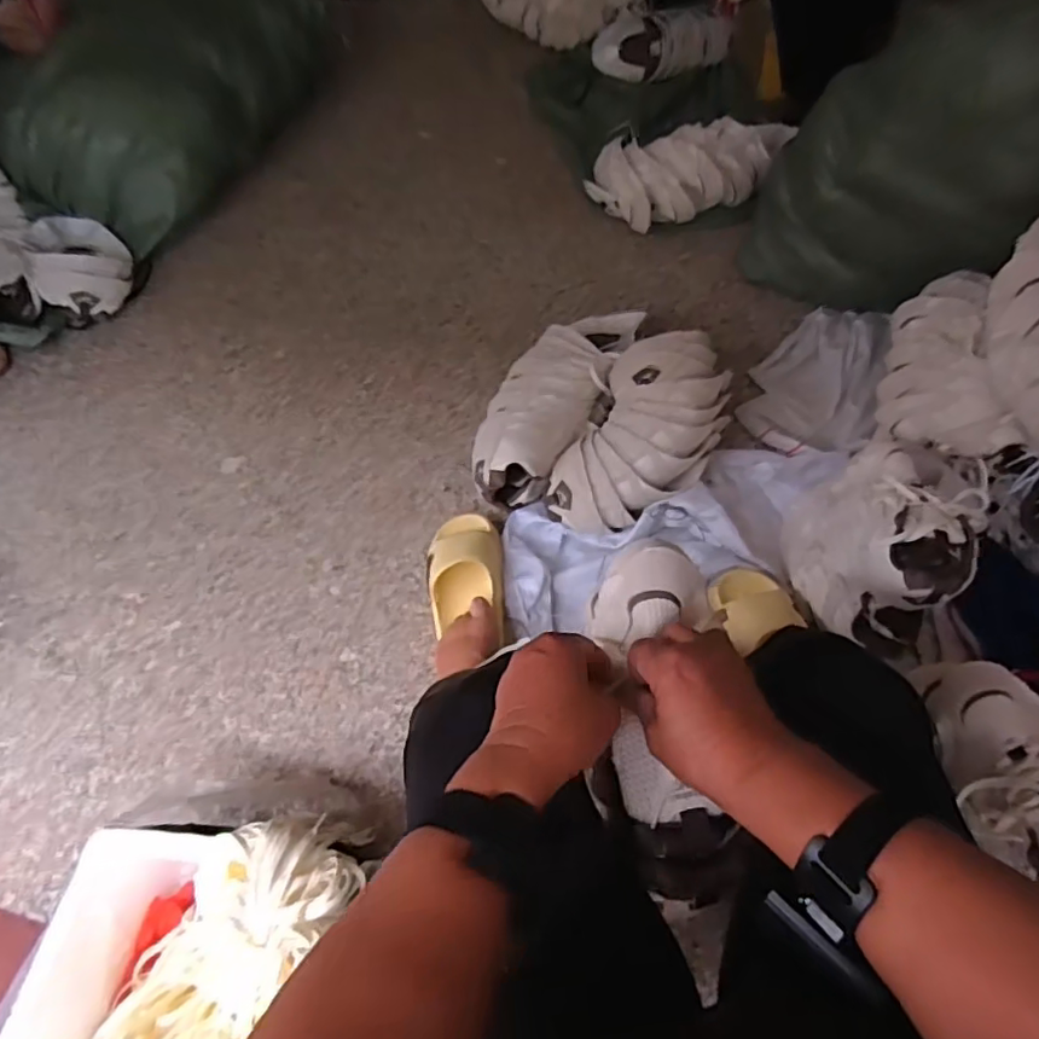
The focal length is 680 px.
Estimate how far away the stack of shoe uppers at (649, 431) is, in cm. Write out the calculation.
Edge pixels: (700, 330), (583, 532)
True span ≈ 34.3 cm
Span in pixels = sqrt((700 - 583)^2 + (532 - 330)^2) = 233 px
Distance = focal length * true span / span in pixels = 680 * 34.3 / 233 = 100.1 cm
